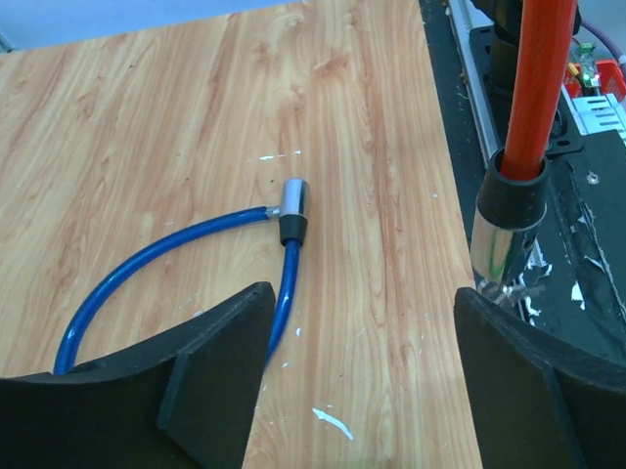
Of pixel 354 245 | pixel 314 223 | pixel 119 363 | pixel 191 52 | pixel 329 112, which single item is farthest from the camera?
pixel 191 52

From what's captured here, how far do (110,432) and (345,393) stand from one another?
250mm

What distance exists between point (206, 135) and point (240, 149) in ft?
0.170

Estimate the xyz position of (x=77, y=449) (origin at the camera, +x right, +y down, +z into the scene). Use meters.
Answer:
(-0.032, 0.029, 0.060)

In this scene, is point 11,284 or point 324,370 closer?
point 324,370

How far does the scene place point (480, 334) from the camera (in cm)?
10.7

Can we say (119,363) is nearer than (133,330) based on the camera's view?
Yes

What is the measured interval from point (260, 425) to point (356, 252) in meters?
0.148

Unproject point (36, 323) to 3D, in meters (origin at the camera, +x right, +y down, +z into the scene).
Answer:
(-0.239, 0.078, 0.391)

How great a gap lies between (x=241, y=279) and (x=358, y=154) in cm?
16.2

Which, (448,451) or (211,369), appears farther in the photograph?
(448,451)

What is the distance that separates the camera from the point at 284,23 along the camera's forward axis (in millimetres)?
567

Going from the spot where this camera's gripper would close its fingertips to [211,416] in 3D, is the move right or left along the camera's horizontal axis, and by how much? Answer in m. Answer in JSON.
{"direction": "left", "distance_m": 0.038}

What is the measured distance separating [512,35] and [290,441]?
36.3 centimetres

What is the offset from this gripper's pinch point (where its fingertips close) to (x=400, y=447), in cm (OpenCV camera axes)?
(4.1, 11.7, 11.5)

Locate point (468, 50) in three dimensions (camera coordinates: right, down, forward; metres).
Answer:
(0.171, -0.204, 0.450)

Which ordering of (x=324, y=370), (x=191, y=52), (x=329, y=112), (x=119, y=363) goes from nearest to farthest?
(x=119, y=363) → (x=324, y=370) → (x=329, y=112) → (x=191, y=52)

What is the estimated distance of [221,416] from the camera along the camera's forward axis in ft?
0.342

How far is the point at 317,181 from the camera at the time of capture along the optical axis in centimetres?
40.3

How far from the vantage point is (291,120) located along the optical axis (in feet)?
1.503

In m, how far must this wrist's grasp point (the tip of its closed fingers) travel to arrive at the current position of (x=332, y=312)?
0.183

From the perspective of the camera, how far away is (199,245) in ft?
1.296

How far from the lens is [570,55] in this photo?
408 millimetres

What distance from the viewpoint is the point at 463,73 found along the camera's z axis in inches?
17.25

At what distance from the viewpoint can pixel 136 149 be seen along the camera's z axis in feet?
1.612

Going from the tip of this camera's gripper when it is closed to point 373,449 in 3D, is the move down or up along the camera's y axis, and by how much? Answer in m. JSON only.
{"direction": "down", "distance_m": 0.119}

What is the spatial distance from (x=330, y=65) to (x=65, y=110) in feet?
1.122
